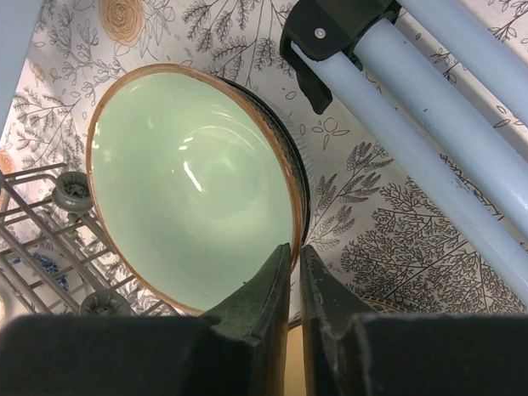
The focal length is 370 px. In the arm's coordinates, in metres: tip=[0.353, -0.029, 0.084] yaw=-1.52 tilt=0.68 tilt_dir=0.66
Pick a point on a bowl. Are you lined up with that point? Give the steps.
Bowl: pixel (196, 163)
Where the gripper would land if lowered vertically: (352, 198)
Gap right in the image ≈ -0.071 m
Gap up in the image ≈ 0.026 m
Image right, in the arm's axes = (cos(yaw), sin(yaw)) = (cos(-1.52), sin(-1.52)) = (0.051, -0.999)
Image up, in the arm's axes = (-sin(yaw), cos(yaw)) = (0.999, 0.051)
Move = gap right × image right + gap up × image up = -0.071 × (0.051, -0.999) + 0.026 × (0.999, 0.051) = (0.022, 0.072) m
New position = tip + move = (0.353, -0.029) + (0.022, 0.072) = (0.375, 0.043) m
Length of the move = √(0.022² + 0.072²) = 0.075 m
Lined up (within 0.02 m)? 0.075 ≥ 0.02, so no
